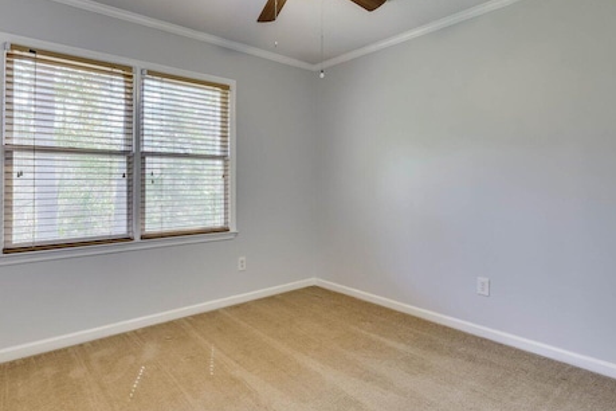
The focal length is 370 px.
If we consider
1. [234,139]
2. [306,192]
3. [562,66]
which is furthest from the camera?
[306,192]

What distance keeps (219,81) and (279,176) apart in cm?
111

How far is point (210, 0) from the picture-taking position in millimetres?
2539

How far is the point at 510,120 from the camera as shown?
268 centimetres

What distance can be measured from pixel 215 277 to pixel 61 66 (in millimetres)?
2055

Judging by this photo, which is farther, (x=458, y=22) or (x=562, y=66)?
(x=458, y=22)

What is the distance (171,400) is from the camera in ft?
6.59

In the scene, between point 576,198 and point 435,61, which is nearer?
point 576,198

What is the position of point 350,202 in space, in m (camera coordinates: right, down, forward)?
(0.43, -0.04, 3.80)

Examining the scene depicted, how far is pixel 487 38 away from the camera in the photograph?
9.03ft

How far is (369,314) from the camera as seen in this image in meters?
3.32

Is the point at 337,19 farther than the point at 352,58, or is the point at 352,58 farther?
the point at 352,58

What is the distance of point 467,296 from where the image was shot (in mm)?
2974

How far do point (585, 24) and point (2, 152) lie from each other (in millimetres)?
3763

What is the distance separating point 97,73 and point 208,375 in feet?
7.33

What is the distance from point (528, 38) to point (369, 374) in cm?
247

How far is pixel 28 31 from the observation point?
2.30m

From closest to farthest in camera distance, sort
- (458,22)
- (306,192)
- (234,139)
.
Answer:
(458,22) → (234,139) → (306,192)

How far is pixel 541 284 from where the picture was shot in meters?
2.61

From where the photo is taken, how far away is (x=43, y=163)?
2.38m

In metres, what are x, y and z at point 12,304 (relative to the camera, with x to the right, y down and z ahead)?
(-1.93, 0.64, 2.36)

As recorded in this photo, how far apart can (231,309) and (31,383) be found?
1.54 metres

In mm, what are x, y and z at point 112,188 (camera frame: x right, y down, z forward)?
(-1483, -131, 2706)
